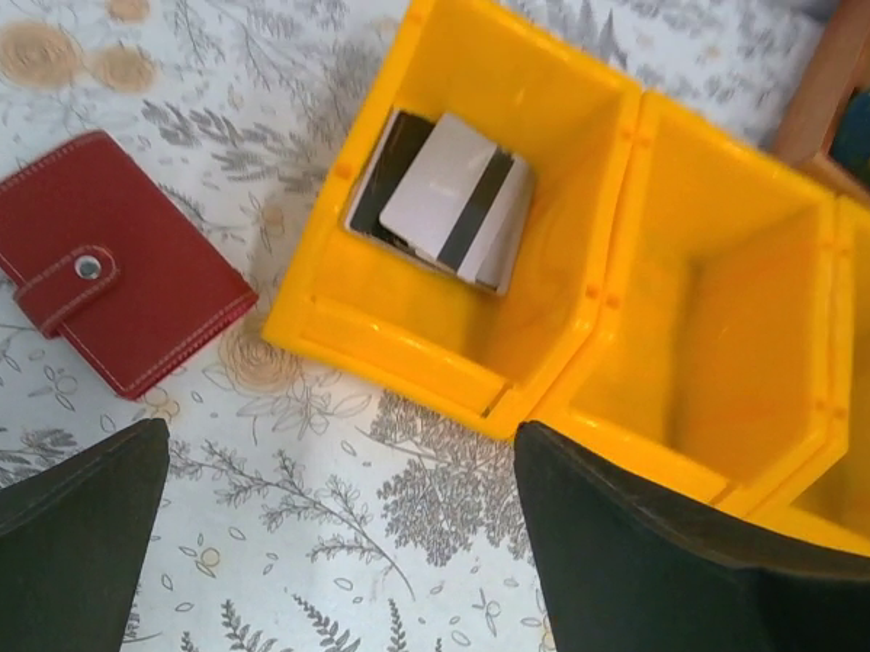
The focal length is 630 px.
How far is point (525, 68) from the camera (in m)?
0.298
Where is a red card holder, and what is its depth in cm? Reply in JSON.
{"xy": [128, 283], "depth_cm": 26.1}
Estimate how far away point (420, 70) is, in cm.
31.5
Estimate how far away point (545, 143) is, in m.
0.331
